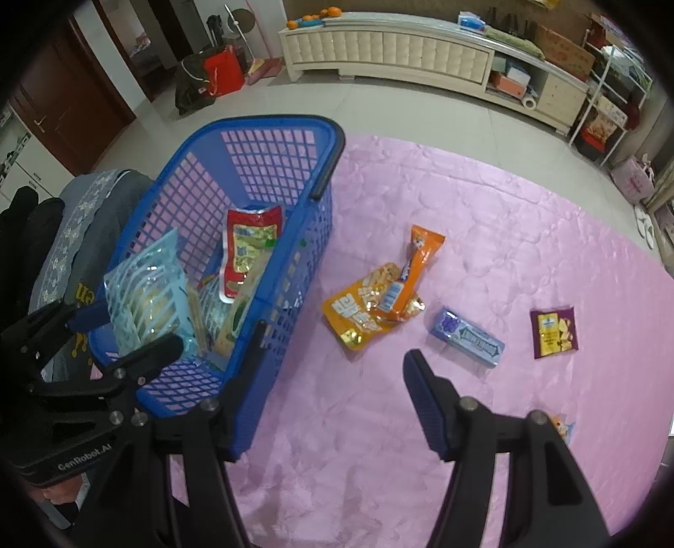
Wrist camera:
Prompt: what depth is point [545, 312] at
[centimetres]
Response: Roughly 22.2 cm.

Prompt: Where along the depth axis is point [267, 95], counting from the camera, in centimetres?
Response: Somewhere near 117.0 cm.

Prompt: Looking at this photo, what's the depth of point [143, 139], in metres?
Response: It's roughly 1.292 m from the lens.

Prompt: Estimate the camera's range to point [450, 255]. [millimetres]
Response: I'd say 266 mm.

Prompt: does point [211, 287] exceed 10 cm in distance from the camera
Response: yes

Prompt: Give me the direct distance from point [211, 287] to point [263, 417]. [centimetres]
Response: The distance is about 14.0 cm.

